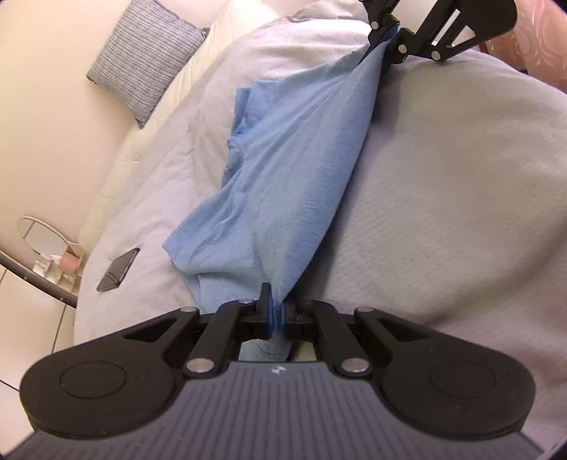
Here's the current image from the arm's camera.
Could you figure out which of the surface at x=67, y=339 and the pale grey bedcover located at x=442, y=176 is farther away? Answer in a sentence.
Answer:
The surface at x=67, y=339 is the farther one.
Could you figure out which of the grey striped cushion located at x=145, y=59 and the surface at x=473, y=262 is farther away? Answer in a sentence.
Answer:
The grey striped cushion located at x=145, y=59 is the farther one.
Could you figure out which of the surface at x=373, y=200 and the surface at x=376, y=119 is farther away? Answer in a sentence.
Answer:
The surface at x=376, y=119 is the farther one.
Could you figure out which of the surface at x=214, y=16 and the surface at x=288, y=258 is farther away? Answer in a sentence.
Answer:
The surface at x=214, y=16 is the farther one.
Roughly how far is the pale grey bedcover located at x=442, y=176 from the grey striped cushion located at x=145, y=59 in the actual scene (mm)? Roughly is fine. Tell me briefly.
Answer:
Estimated: 908 millimetres.
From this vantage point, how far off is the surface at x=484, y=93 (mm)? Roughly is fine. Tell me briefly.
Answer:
106 millimetres.
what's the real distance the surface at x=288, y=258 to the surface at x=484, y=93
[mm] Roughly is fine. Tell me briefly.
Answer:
153 millimetres or so.
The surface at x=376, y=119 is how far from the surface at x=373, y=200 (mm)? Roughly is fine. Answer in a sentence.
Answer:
I get 71 millimetres.
